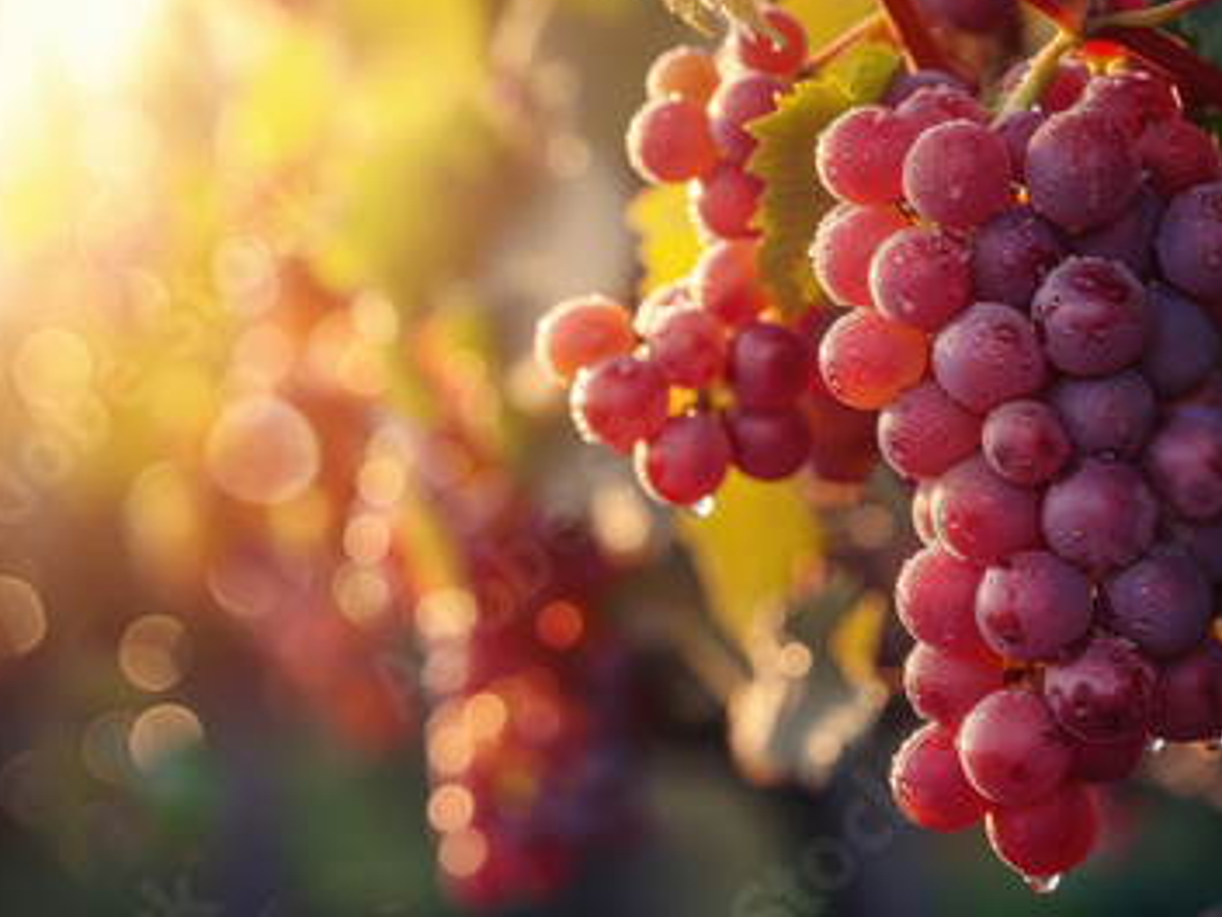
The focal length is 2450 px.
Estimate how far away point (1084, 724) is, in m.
0.435
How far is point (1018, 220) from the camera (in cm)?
45.6
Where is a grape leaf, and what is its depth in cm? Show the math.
Position in the image: (800, 175)
Edge pixels: (772, 300), (873, 46)
Span in the image = sqrt((873 - 772)^2 + (300 - 46)^2) = 273 px
Physical span: about 5.7 cm
Depth = focal length * physical span / span in the image = 2450 * 5.7 / 273 = 51.2 cm
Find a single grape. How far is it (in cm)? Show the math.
Position in the image: (987, 356)
Edge pixels: (935, 362), (1039, 352)
Span in the image = sqrt((1039 - 935)^2 + (362 - 352)^2) = 104 px
Physical span: about 1.9 cm
Depth = focal length * physical span / span in the image = 2450 * 1.9 / 104 = 44.8 cm
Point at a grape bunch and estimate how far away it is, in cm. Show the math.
Position in the image: (1050, 432)
Edge pixels: (1036, 112), (1064, 870)
Span in the image = sqrt((1064 - 1036)^2 + (870 - 112)^2) = 759 px
Physical span: about 13.8 cm
Depth = focal length * physical span / span in the image = 2450 * 13.8 / 759 = 44.5 cm
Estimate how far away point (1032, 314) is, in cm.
44.9
